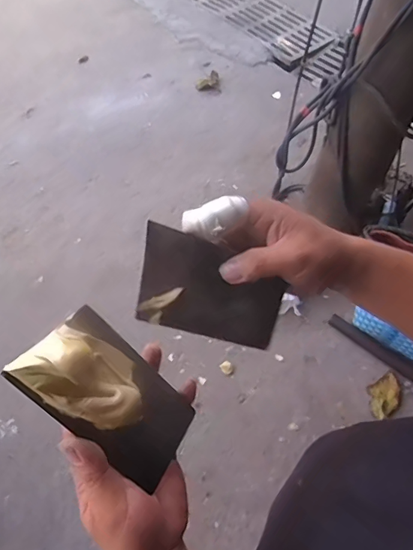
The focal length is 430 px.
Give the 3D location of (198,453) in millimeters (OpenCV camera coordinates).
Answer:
(-26, 546, 1312)

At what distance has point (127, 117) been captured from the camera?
2.22 metres

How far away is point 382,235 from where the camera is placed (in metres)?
1.33

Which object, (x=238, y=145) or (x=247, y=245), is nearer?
(x=247, y=245)

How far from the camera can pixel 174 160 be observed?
209.6cm

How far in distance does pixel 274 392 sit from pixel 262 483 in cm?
27.9

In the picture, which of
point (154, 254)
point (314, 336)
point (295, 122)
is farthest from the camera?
point (314, 336)

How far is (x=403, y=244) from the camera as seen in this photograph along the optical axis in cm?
131.0

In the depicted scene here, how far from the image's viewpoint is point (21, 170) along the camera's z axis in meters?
2.02

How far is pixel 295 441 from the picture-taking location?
4.463ft

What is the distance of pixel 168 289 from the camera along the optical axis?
0.33 meters

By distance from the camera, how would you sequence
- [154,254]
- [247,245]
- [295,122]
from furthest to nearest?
1. [295,122]
2. [247,245]
3. [154,254]

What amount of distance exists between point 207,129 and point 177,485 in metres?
2.08

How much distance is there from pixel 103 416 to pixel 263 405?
1173 millimetres

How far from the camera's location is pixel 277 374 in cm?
150.2

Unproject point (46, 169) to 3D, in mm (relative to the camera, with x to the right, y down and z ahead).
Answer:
(-741, -489, 2026)

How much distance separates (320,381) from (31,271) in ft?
3.95

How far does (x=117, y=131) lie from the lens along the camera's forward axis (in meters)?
2.15

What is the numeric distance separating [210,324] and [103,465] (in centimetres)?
13.1

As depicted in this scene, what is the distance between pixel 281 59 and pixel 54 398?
264.4 centimetres

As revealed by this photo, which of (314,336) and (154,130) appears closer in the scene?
(314,336)

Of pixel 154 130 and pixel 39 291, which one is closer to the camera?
pixel 39 291

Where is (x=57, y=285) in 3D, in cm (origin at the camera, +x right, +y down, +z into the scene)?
(-59.8, 4.2, 174.1)
